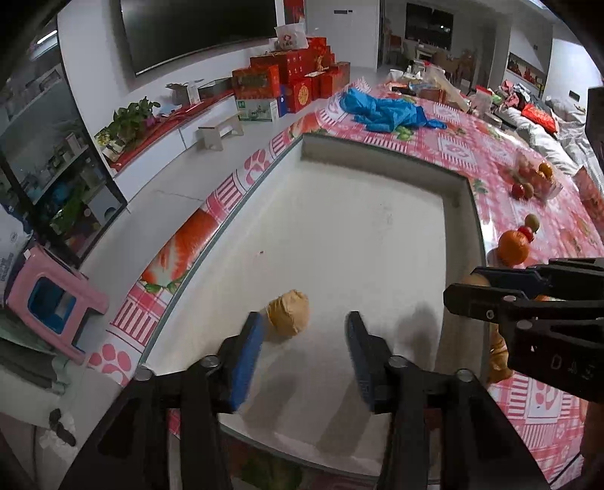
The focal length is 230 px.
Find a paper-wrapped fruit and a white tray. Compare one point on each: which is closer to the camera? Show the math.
Paper-wrapped fruit: at (289, 312), depth ≈ 13.5 cm
White tray: at (378, 162), depth ≈ 24.8 cm
Depths: 13.5 < 24.8
Closer to the camera: paper-wrapped fruit
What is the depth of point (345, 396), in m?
0.129
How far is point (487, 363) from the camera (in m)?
0.101
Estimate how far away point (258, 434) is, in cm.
11.6
